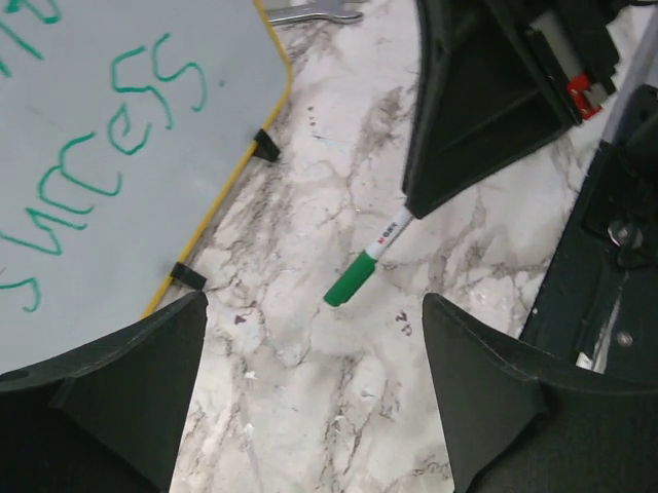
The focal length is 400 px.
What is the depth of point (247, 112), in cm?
35.3
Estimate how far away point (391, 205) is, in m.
0.377
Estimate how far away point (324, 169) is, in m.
0.389
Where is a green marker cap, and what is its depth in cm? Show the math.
Location: (362, 267)
Edges: (330, 304), (371, 258)
Apparent size = √((371 − 330)² + (304 − 258)²) = 62 px
Real size ≈ 3.8 cm
Distance = focal length × real size ÷ apparent size = 400 × 3.8 ÷ 62 = 24.5 cm
